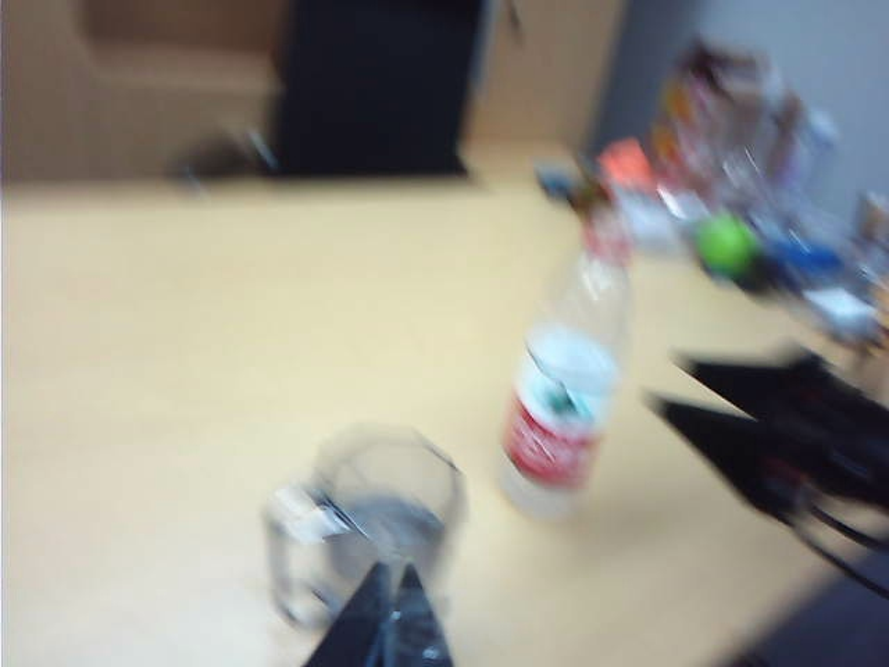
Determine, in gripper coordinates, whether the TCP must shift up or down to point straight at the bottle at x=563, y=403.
Down.

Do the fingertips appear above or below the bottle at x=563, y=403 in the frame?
Below.

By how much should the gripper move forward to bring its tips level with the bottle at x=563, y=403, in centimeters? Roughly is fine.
Approx. 30 cm.

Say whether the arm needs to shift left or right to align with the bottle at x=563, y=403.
Right.

